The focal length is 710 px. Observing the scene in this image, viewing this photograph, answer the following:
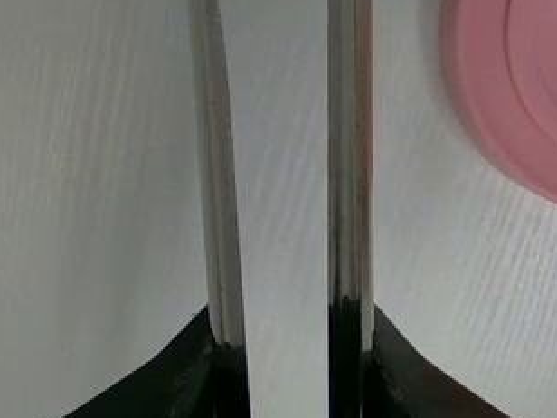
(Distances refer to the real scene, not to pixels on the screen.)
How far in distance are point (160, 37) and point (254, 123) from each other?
0.042 metres

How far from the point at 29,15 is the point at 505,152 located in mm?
160

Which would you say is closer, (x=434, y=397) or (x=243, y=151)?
(x=434, y=397)

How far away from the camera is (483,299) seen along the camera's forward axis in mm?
253

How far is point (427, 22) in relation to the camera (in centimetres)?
23.1

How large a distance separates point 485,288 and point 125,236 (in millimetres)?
130

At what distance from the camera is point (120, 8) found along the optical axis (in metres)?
0.231

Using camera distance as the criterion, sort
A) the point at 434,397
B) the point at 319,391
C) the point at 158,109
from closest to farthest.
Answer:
the point at 434,397
the point at 158,109
the point at 319,391

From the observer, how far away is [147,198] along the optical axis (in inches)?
9.68

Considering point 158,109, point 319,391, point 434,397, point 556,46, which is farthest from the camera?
point 319,391

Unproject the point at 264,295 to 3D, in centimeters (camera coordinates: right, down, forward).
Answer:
(-0.5, 3.1, 25.4)

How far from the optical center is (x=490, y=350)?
0.258 m

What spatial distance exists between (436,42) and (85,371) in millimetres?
171

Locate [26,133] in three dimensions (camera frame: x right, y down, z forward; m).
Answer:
(-0.086, -0.026, 0.241)

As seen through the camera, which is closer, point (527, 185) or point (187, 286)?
point (527, 185)

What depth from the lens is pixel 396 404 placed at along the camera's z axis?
89mm

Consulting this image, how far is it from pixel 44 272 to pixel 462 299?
15.0 centimetres

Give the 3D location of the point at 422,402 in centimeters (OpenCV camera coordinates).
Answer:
(1.9, 2.5, 9.0)

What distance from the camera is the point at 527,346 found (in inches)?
10.13

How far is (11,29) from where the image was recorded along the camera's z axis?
0.233m

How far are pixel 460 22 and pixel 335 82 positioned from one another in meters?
0.044

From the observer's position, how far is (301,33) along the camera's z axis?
232 mm
